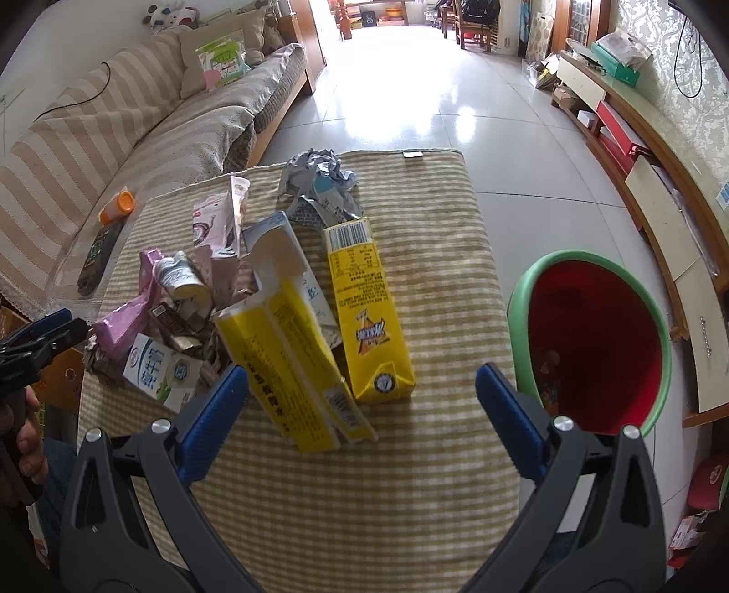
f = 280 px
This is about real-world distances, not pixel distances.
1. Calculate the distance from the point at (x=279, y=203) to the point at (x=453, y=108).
Approx. 132.0 cm
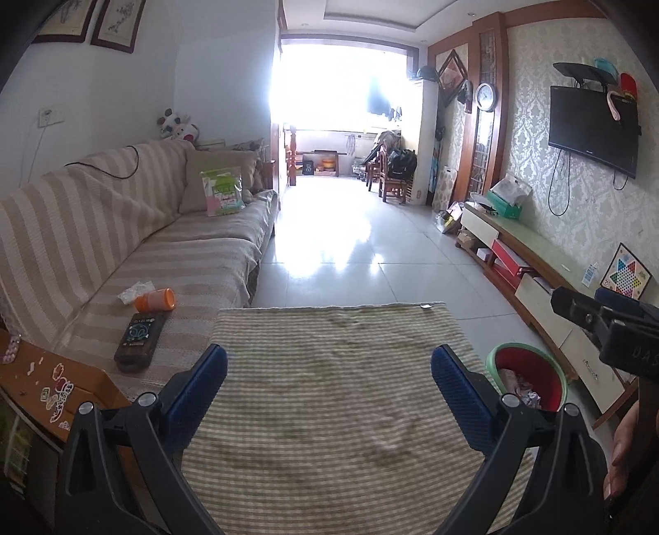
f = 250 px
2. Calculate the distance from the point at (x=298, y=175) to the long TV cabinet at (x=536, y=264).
Approx. 398.2 cm
